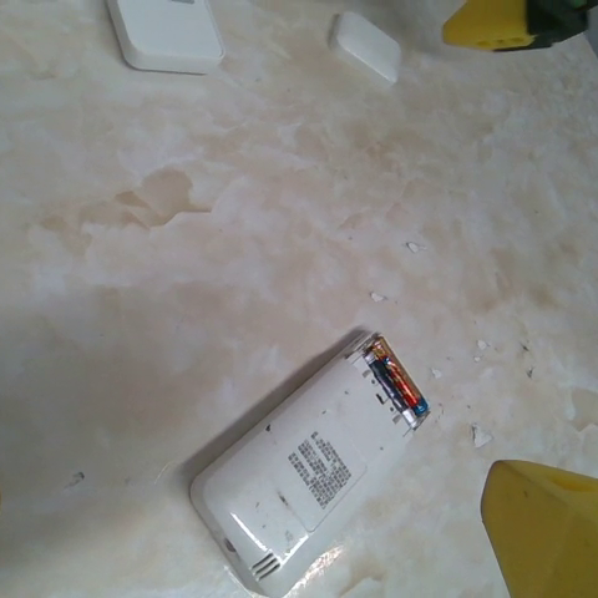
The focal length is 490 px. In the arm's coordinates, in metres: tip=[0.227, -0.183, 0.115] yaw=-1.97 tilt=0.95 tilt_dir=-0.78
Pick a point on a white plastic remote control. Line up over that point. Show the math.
White plastic remote control: pixel (295, 479)
Spot straight below the gripper: (108, 494)
Error right in the picture ≈ 0.069 m
Error up in the picture ≈ 0.006 m
Picture right, in the arm's axes = (cos(yaw), sin(yaw)) = (cos(-1.97), sin(-1.97)) = (-0.389, -0.921)
Picture up, in the arm's axes = (-sin(yaw), cos(yaw)) = (0.921, -0.389)
Move = error right × picture right + error up × picture up = 0.069 × (-0.389, -0.921) + 0.006 × (0.921, -0.389) = (-0.021, -0.066) m
Target = tip + move = (0.227, -0.183) + (-0.021, -0.066) = (0.206, -0.249) m
Distance to move = √((-0.021)² + (-0.066)²) = 0.069 m
Already lined up (within 0.02 m)? 0.069 ≥ 0.02, so no
